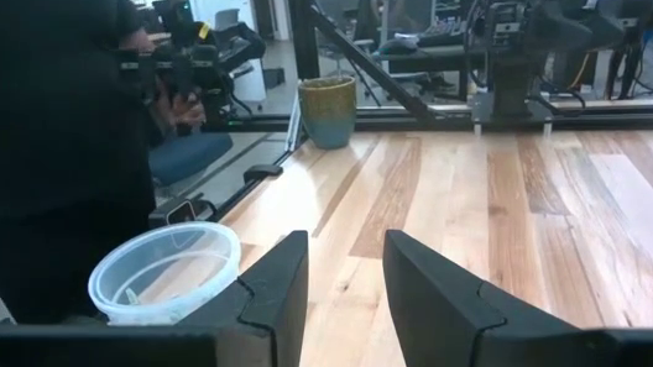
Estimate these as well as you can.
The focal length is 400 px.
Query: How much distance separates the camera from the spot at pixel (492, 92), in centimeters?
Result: 68.9
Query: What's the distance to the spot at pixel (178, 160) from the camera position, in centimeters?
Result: 170.2
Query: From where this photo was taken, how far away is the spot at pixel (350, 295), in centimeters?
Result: 36.2
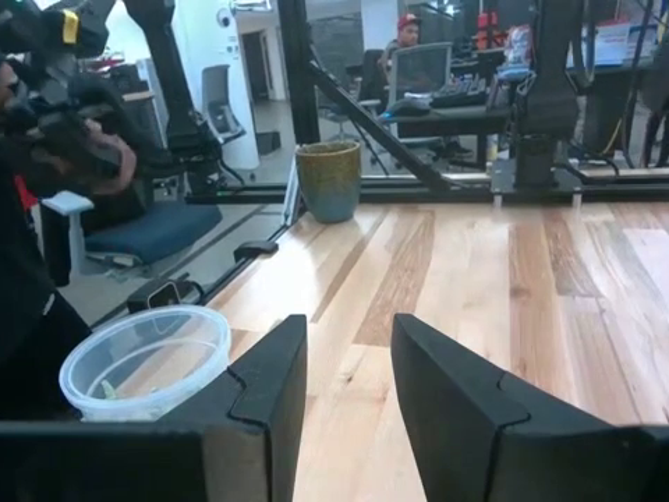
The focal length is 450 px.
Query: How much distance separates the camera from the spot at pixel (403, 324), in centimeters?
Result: 9.6
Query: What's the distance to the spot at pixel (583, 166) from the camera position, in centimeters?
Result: 74.2
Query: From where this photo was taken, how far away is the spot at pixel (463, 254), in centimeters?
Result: 56.8
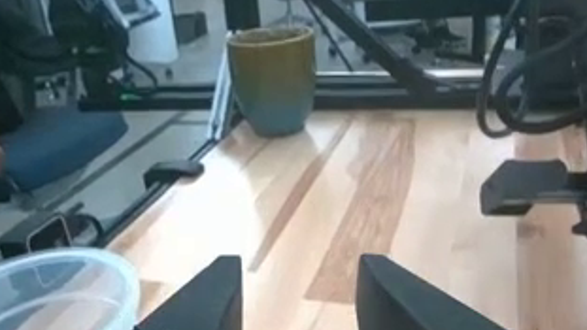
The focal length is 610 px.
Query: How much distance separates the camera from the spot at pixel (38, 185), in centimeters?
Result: 165.7
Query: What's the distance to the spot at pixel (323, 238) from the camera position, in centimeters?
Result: 49.0
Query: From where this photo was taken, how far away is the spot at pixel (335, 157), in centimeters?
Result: 64.3
